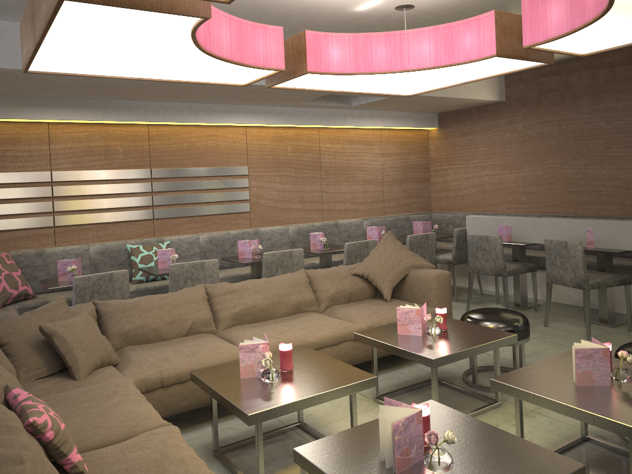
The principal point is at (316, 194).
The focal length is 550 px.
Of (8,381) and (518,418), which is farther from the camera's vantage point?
(518,418)

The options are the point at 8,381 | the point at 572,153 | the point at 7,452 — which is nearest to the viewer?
the point at 7,452

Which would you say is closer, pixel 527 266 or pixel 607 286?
pixel 607 286

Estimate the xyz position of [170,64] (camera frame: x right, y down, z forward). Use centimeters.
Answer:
(-69, -61, 257)

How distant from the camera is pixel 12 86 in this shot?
14.0 feet

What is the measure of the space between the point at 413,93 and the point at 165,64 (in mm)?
1860

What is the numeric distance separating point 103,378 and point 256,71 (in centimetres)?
173

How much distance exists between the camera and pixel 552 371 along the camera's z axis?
2.47 metres

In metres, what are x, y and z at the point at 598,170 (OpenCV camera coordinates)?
(2.88, -0.25, 5.57)

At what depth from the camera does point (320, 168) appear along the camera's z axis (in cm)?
657

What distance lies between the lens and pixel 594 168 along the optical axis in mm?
5609

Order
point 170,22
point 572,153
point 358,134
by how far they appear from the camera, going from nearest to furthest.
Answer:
point 170,22 → point 572,153 → point 358,134

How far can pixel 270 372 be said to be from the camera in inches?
98.1

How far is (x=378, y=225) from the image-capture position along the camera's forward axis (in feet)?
22.4

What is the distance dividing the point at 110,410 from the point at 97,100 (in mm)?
3434

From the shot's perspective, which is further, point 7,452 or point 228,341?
point 228,341

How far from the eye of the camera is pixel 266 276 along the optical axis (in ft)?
14.8

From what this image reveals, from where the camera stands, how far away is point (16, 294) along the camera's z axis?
4344 millimetres

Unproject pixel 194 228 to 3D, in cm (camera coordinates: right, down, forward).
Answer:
(-127, 36, 570)

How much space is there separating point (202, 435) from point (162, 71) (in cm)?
191

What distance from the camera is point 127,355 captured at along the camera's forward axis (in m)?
3.05

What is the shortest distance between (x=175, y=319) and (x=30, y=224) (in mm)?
2303

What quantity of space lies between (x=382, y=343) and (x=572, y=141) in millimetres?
3880
